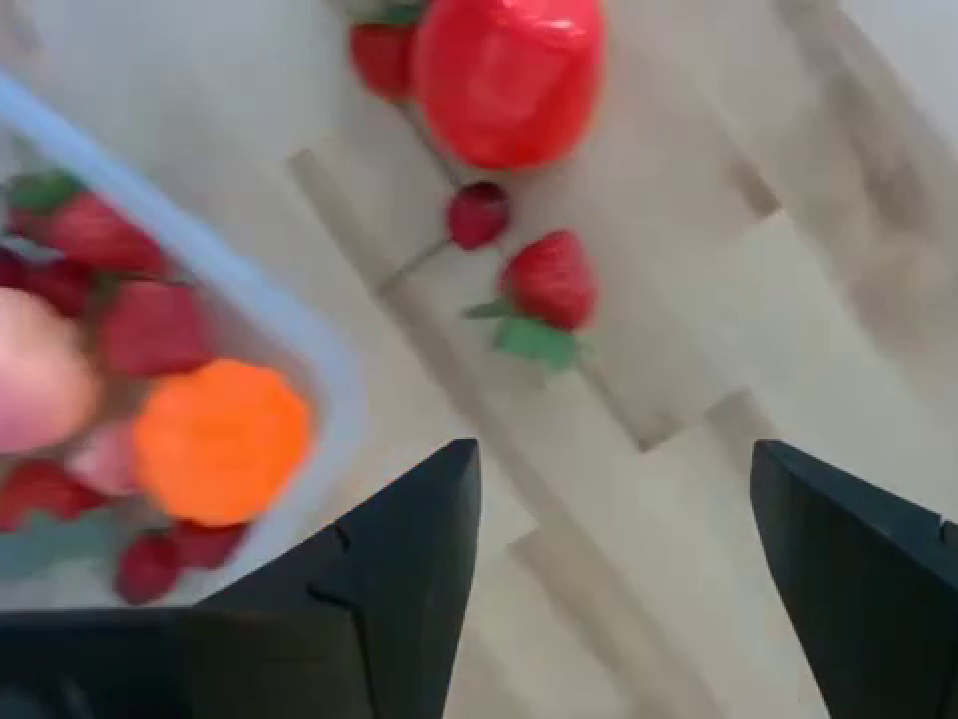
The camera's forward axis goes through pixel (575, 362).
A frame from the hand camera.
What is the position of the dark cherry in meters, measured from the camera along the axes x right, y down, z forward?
(-0.031, -0.046, 0.206)
